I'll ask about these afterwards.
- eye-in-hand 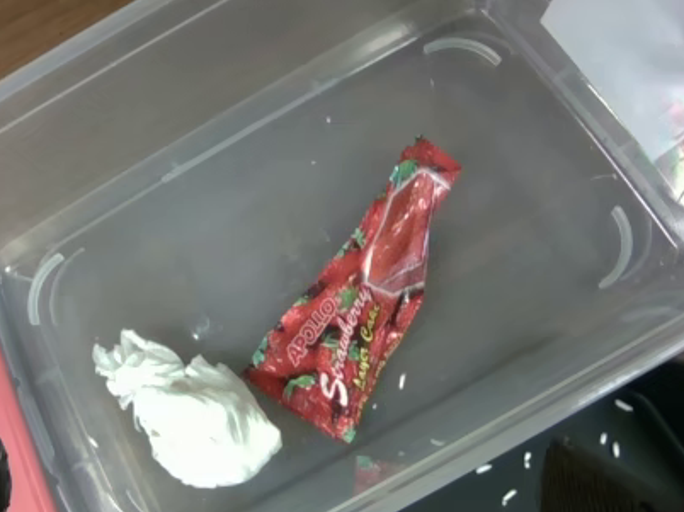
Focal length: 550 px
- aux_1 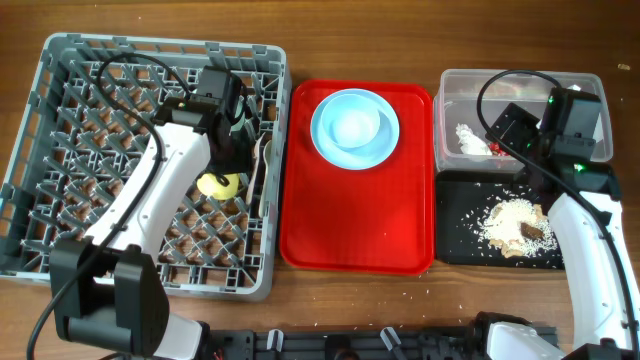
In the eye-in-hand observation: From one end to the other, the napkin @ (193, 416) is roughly 7.9 centimetres.
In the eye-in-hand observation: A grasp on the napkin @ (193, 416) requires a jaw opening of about 4.2 centimetres.
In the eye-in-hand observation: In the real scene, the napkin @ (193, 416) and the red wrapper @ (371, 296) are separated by 9.2 centimetres, point to point.
